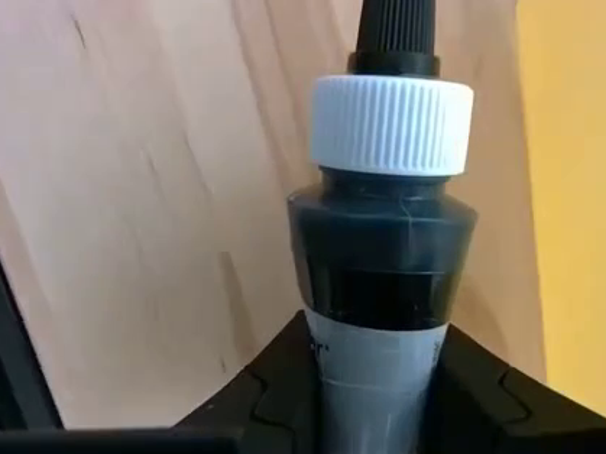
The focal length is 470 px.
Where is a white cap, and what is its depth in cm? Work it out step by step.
Position in the image: (392, 120)
Opposite edges: (312, 118), (469, 131)
Apparent size = √((469 - 312)² + (131 - 118)²) = 158 px
Real size ≈ 2.6 cm
Depth = focal length × real size / apparent size = 470 × 2.6 / 158 = 7.7 cm
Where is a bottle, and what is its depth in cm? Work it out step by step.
Position in the image: (379, 226)
Opposite edges: (295, 257), (463, 257)
Apparent size = 463 - 295 = 168 px
Real size ≈ 2.8 cm
Depth = focal length × real size / apparent size = 470 × 2.8 / 168 = 7.8 cm
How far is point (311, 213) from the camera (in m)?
0.076
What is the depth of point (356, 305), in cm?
7.6
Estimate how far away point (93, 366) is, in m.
0.134
